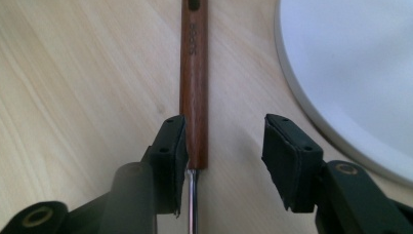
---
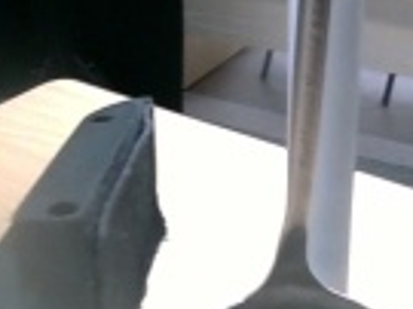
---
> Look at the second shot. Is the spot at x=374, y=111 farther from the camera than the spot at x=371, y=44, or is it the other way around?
That would be the spot at x=374, y=111.
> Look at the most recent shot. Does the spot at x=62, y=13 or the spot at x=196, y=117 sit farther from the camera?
the spot at x=196, y=117
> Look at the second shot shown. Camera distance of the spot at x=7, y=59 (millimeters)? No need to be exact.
It's roughly 1629 millimeters from the lens.
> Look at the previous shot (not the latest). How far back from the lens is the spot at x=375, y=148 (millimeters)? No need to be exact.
Around 119 millimeters.
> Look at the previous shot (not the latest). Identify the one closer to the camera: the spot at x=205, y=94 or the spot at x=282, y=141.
The spot at x=282, y=141 is closer.
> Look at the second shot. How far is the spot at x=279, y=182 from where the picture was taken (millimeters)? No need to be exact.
I'd say 526 millimeters.
